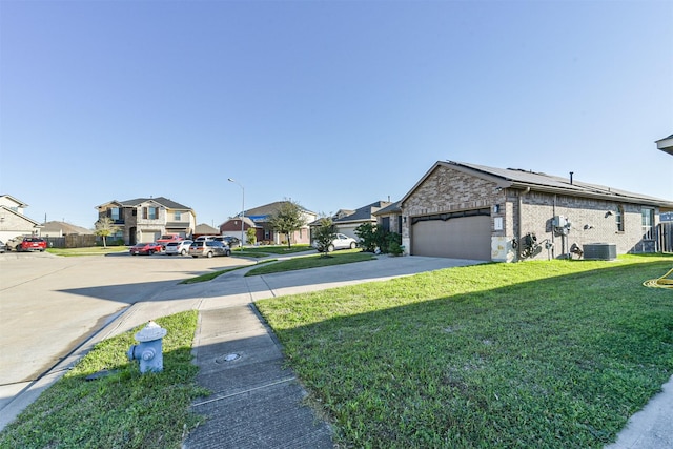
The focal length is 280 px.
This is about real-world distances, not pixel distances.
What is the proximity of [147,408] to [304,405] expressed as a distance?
1386mm

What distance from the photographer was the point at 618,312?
15.0 ft

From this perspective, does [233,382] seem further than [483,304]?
No

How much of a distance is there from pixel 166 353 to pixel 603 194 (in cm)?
1828

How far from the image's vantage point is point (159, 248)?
29.2 metres

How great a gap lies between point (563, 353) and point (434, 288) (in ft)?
13.3

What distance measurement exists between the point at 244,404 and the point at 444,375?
1.96m

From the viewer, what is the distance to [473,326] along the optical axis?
4238 millimetres

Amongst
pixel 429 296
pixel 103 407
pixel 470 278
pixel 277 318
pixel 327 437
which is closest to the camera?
pixel 327 437

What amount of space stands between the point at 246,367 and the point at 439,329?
2.76 metres

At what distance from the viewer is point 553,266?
10141 millimetres

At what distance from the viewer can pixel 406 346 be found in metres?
3.56

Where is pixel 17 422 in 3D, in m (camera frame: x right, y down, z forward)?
(-2.83, 1.75, 2.44)

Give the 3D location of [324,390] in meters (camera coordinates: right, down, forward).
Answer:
(-0.12, 1.58, 2.62)

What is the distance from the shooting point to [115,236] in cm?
4072

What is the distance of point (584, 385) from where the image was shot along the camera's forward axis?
2541 millimetres

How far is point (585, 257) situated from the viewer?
40.5 ft

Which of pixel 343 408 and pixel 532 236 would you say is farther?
pixel 532 236

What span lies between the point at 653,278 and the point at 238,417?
1068 centimetres

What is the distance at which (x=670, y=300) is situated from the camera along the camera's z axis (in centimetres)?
519

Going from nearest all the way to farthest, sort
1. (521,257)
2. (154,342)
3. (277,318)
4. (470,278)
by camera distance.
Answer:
(154,342) < (277,318) < (470,278) < (521,257)

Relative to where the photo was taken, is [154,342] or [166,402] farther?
[154,342]

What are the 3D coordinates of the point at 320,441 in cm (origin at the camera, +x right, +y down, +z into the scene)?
(-12, 159, 203)
